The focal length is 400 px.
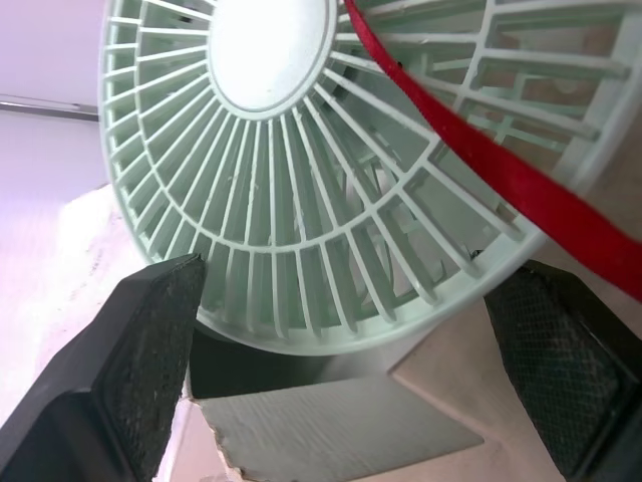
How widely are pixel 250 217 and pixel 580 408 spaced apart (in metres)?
0.079

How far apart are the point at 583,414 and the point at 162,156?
12.2cm

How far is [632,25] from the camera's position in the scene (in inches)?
2.33

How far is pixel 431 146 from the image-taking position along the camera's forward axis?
0.072 metres

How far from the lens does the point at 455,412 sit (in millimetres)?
129

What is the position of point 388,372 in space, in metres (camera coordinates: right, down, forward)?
(0.026, 0.052, 0.156)

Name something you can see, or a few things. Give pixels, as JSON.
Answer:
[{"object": "red ribbon", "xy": [502, 181]}]

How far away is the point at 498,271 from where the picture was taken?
0.223ft

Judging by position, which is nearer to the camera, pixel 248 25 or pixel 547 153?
pixel 547 153

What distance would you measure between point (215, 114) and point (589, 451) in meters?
0.111

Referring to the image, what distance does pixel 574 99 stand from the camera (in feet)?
0.217

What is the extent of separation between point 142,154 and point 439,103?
0.093 m

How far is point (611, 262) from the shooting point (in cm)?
6.1

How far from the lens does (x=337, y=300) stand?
0.087 meters

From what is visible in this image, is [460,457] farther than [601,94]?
Yes

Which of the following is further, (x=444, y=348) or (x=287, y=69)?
(x=444, y=348)

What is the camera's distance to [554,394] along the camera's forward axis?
0.069 meters

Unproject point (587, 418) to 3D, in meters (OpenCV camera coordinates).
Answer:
(0.043, 0.029, 0.062)
